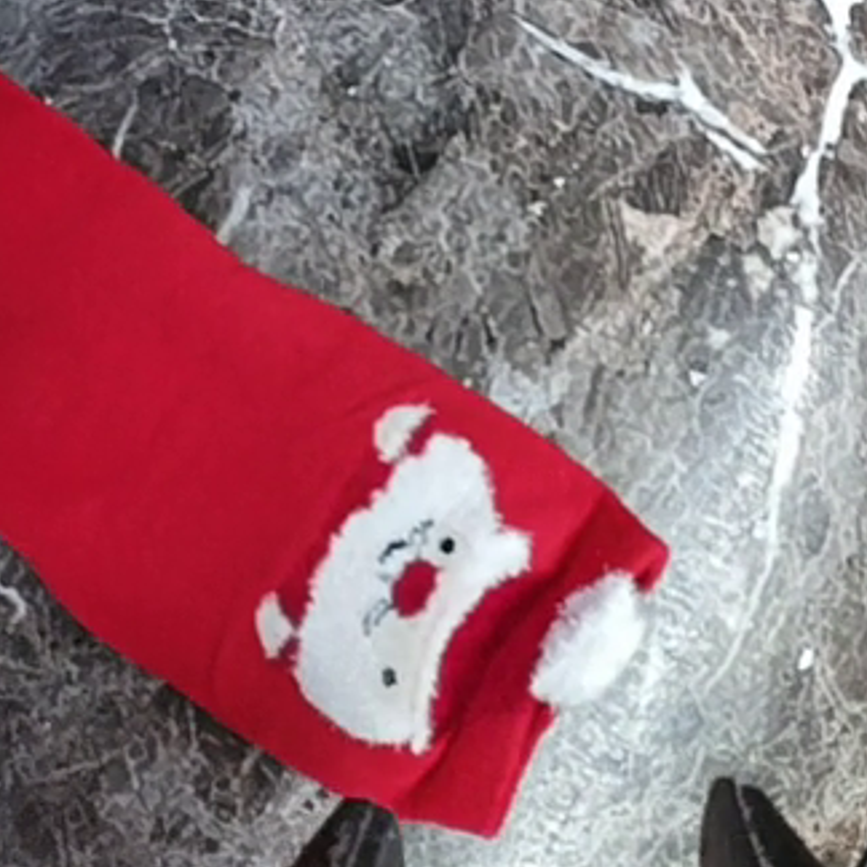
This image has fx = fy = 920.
Question: If the red nose and the white pompom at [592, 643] were accidentally swapped, on which side of the white pompom would the red nose then be, left or right?
Answer: right

Question: If the red nose started tipping sideways toward the white pompom, which side of the red nose, left or right as the camera sees it, would need a brace?
Answer: right

